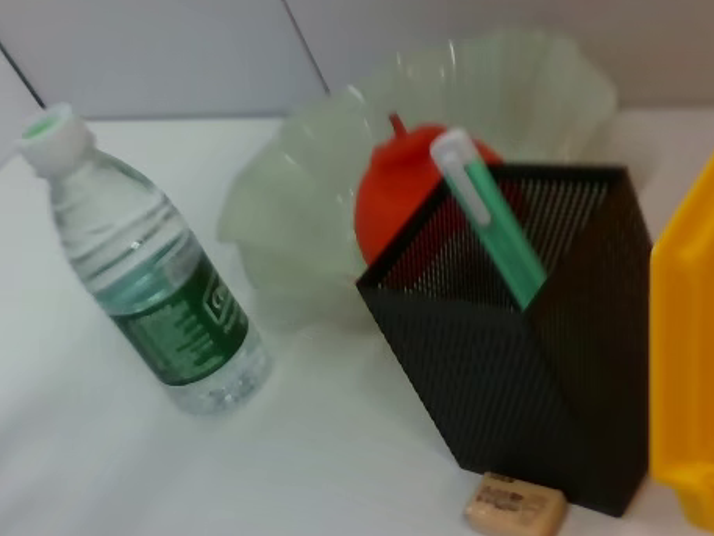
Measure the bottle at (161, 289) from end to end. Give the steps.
True size ≈ 17.8 cm
Edges: (36, 122), (245, 401)
Size in the image = √((245 - 36)² + (401 - 122)²) = 349 px
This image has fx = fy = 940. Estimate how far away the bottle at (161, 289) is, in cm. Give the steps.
Depth = focal length × true size / size in the image = 940 × 17.8 / 349 = 47.9 cm
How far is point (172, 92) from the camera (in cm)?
81.3
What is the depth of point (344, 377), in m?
0.478
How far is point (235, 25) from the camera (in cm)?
69.3
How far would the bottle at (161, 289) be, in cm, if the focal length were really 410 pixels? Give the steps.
Depth = focal length × true size / size in the image = 410 × 17.8 / 349 = 20.9 cm
